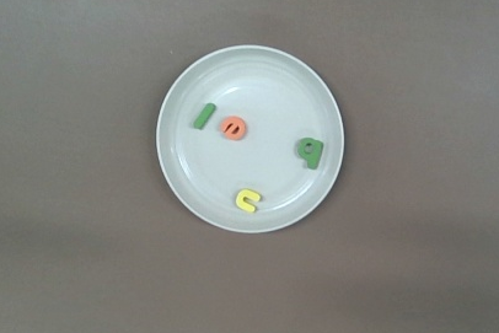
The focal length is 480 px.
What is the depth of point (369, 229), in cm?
55.0
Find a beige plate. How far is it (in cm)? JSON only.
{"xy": [263, 91], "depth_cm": 51.0}
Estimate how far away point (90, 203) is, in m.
0.545
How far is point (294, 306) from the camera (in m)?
0.573
